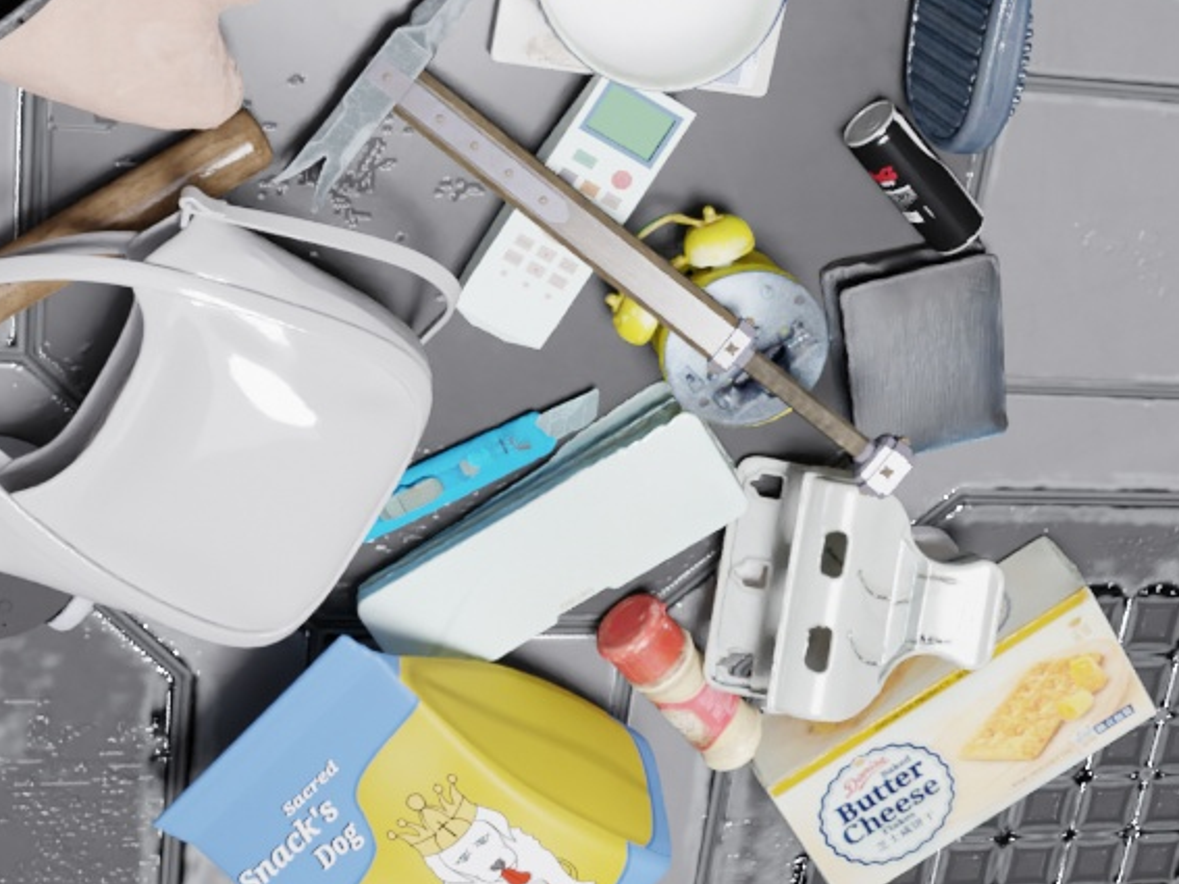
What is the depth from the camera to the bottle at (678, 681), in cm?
101.2
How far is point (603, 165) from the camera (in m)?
0.896
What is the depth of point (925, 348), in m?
0.971
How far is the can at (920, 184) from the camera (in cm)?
94.3
